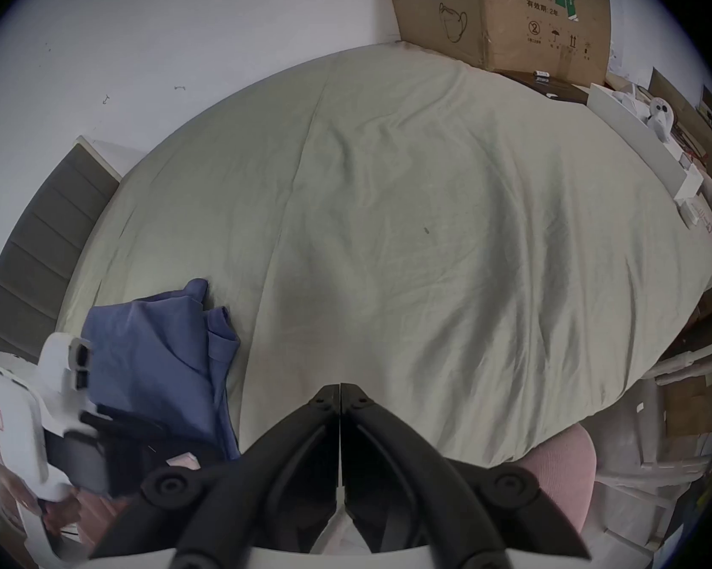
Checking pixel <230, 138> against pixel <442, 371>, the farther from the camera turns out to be pixel <230, 138>.
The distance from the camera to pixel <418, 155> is 23.6 cm.
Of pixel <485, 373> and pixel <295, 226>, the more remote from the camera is pixel <295, 226>.
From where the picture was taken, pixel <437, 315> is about 16.2 cm away.
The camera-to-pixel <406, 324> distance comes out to 16.4 cm.
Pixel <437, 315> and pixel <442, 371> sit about 3.9 cm from each other.
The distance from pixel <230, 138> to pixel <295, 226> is 36.1 cm.
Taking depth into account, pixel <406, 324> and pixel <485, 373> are 6.5 cm apart.
